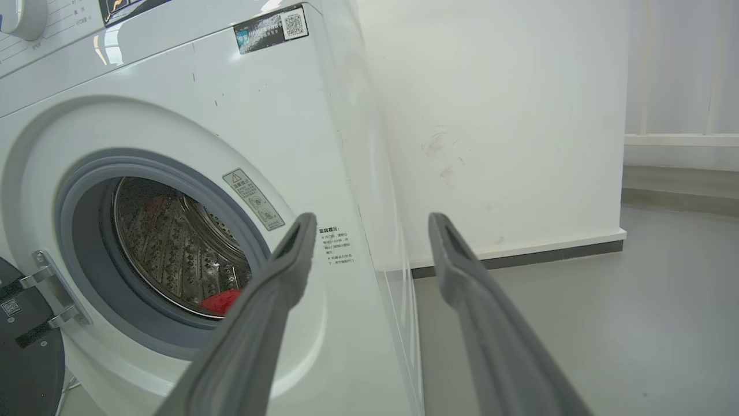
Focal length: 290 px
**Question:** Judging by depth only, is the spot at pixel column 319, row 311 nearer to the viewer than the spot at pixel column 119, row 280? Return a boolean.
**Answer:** True

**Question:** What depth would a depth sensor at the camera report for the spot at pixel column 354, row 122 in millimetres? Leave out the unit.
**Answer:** 354

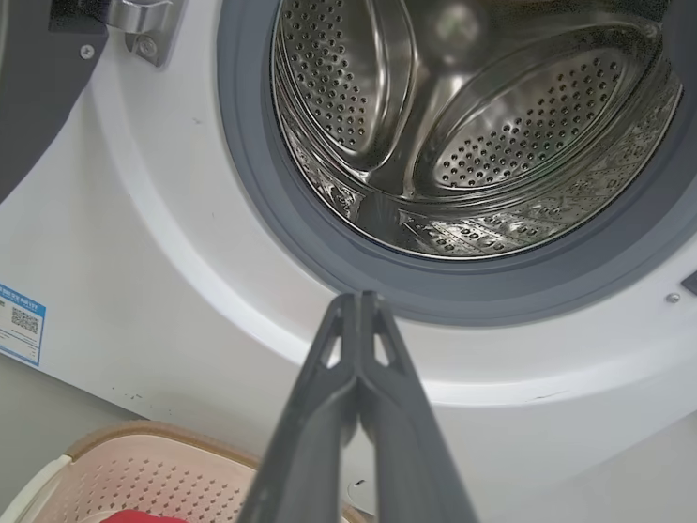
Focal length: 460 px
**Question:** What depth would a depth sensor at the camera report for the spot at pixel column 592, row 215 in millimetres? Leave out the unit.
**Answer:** 388

